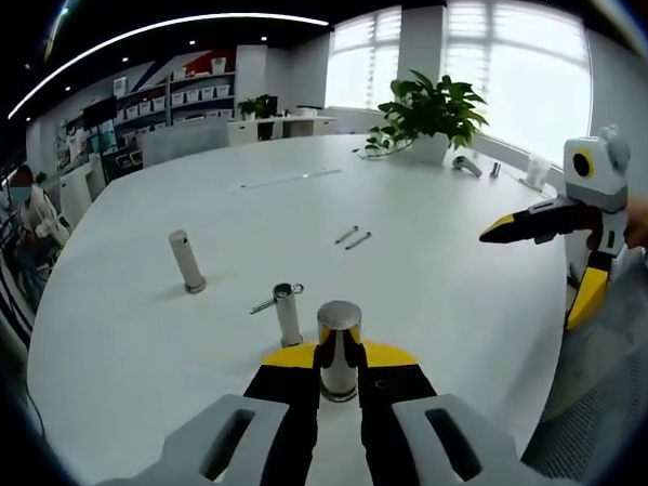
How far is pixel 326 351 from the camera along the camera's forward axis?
0.10 meters

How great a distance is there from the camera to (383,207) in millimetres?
398

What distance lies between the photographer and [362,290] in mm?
228

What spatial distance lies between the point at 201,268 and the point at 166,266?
0.187 ft

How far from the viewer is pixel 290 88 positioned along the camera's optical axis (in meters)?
4.32

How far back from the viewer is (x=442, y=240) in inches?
12.29

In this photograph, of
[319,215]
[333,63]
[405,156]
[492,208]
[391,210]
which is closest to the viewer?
[319,215]

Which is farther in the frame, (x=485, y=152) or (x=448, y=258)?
(x=485, y=152)

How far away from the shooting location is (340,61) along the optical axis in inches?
118.92

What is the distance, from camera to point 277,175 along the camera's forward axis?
0.53m

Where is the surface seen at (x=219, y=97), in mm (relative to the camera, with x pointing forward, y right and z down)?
(3708, -2223, -2998)

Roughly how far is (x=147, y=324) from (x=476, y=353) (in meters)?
0.32

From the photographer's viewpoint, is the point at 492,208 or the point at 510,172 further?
the point at 510,172

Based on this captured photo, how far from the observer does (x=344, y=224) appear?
338mm

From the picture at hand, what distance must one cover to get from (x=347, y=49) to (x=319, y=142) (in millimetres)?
3365

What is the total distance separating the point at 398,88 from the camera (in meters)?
0.69

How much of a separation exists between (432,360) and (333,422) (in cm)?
9.4

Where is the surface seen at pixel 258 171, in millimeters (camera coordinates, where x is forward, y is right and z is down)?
(555, -171, -183)

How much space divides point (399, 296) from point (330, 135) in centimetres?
111.9

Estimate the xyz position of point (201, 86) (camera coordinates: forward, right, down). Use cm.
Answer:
(337.6, -254.9, -318.8)

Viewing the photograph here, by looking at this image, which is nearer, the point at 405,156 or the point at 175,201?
the point at 175,201

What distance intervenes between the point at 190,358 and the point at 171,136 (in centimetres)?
102.1

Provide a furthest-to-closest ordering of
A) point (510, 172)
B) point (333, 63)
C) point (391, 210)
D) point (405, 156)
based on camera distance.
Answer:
1. point (333, 63)
2. point (510, 172)
3. point (405, 156)
4. point (391, 210)
